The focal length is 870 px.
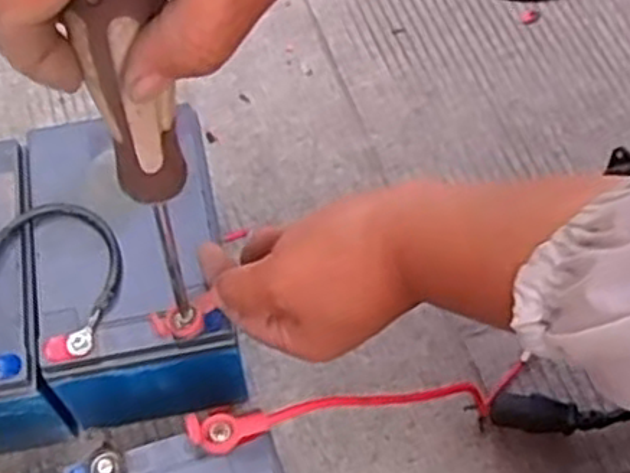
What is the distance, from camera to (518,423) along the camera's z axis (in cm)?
50.5

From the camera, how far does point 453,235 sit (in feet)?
1.092

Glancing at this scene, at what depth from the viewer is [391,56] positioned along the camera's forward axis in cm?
63.9

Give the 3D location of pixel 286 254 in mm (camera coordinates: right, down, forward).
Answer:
(-13, 8, 377)

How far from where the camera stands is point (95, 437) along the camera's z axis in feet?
1.651

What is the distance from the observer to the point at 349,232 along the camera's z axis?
36.6 cm

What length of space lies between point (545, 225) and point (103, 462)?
8.87 inches

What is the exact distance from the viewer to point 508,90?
0.628 m

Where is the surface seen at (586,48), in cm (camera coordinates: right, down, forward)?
(19.5, -13.5, 64.6)

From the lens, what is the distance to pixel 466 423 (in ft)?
1.665

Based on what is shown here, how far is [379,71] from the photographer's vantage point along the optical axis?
2.081 ft

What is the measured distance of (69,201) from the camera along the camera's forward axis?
1.530ft

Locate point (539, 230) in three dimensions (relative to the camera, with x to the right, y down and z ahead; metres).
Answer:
(0.078, -0.002, 0.307)
